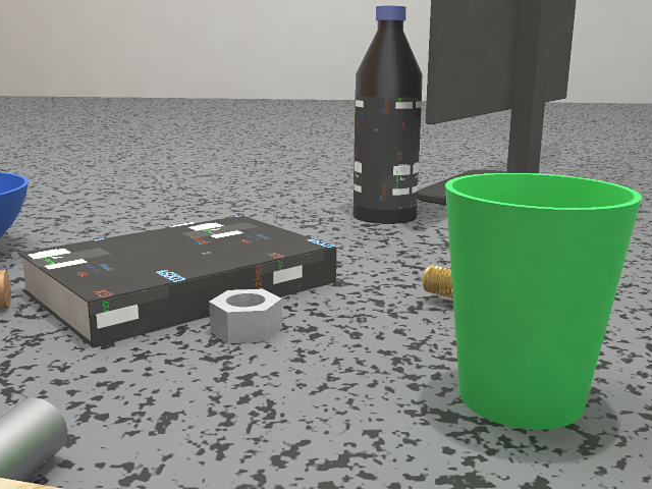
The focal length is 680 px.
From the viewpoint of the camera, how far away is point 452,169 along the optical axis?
3.386 ft

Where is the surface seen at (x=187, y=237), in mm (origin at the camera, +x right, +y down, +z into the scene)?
(-107, -5, 528)

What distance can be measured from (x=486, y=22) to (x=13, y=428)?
593mm

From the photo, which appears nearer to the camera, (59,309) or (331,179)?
(59,309)

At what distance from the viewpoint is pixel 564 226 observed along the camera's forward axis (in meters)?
0.274

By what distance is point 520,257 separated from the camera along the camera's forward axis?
0.932 ft

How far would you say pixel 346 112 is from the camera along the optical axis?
6.664ft

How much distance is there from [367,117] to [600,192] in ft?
1.212

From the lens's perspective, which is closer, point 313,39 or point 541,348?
point 541,348

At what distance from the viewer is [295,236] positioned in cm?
53.3

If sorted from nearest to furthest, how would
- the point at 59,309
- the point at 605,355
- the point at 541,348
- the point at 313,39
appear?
the point at 541,348
the point at 605,355
the point at 59,309
the point at 313,39

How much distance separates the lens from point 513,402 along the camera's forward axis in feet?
1.019

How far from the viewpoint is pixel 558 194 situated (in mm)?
348

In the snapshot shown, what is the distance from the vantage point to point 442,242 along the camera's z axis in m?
0.626

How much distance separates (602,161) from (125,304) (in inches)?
37.19

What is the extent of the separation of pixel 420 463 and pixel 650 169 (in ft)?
3.016

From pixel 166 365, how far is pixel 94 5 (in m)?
2.441

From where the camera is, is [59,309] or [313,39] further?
[313,39]

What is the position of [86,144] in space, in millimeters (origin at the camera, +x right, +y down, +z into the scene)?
(-446, -187, 1275)

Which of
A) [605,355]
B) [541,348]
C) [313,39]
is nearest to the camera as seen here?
[541,348]

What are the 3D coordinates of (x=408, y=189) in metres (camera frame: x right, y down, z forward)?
(0.084, -0.056, 0.692)

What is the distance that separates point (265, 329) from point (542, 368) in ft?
0.558

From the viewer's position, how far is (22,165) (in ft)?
3.384
